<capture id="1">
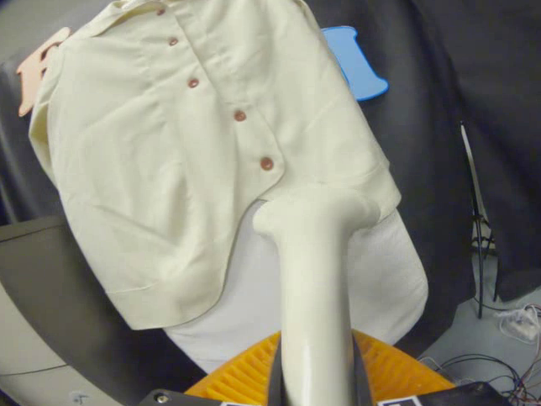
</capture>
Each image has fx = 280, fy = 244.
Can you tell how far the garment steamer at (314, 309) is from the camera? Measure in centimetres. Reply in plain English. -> I'd say 11.5 centimeters.
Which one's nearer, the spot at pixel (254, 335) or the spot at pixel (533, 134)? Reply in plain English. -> Closer: the spot at pixel (254, 335)
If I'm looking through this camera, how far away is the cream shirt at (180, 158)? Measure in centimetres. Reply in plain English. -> I'd say 30.6 centimeters.
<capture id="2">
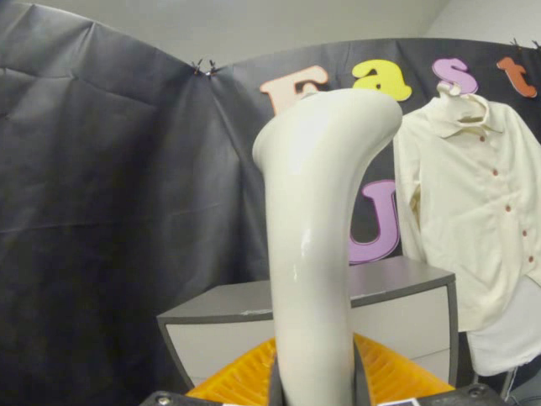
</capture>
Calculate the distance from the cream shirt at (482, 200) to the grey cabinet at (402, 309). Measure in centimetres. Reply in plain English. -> About 34.8 centimeters, straight-line.
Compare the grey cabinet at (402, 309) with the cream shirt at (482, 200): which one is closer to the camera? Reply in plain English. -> The grey cabinet is nearer the lens.
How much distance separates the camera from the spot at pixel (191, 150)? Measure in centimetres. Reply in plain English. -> 86.5 centimeters.
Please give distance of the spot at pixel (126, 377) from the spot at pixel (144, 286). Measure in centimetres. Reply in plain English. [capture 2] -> roughly 28.8 centimeters
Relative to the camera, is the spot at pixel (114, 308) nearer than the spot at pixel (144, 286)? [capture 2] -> yes
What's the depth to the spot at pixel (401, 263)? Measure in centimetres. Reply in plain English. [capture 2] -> Somewhere near 53.8 centimeters.
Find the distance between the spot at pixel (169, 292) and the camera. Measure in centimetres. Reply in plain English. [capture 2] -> I'd estimate 65.9 centimeters.
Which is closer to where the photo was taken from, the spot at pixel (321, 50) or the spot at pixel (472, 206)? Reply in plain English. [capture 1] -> Closer: the spot at pixel (321, 50)
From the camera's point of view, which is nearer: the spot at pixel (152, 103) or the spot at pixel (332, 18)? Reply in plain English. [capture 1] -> The closer one is the spot at pixel (152, 103).
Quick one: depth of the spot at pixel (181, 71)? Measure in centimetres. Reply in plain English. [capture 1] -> 31.0 centimeters, roughly.
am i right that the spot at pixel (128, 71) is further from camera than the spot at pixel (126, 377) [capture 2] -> yes
